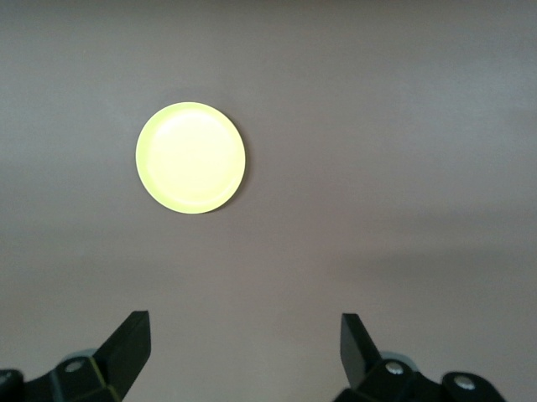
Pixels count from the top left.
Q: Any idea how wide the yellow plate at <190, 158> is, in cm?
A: 18.4 cm
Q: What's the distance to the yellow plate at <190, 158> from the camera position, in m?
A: 0.555 m
